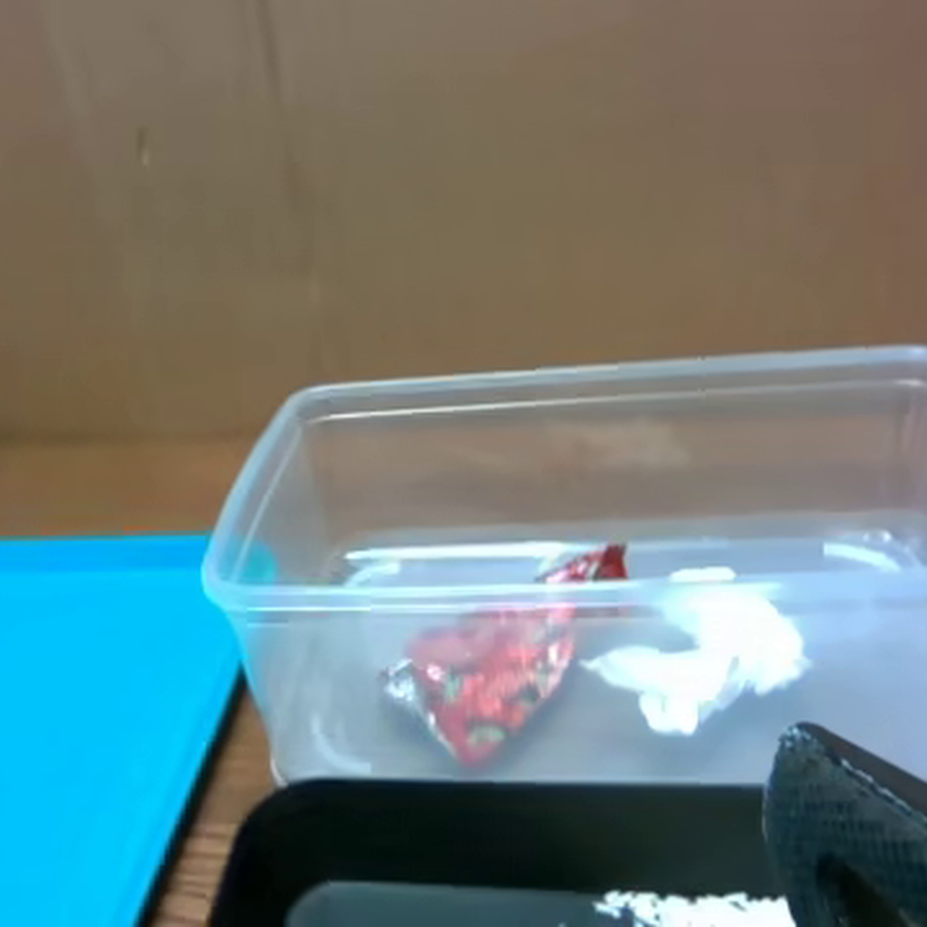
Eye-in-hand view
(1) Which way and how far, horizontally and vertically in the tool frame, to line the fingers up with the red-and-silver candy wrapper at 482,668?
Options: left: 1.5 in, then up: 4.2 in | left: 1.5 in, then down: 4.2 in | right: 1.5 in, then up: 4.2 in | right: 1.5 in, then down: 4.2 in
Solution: right: 1.5 in, then down: 4.2 in
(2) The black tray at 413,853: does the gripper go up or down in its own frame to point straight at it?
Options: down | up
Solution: down
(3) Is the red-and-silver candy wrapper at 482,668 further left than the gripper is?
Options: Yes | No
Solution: No
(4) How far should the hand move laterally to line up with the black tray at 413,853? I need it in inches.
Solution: right: 0.6 in
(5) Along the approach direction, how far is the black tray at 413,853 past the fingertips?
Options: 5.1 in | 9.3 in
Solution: 5.1 in
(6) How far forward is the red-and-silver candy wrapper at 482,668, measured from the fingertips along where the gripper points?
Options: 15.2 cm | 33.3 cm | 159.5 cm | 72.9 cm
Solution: 15.2 cm
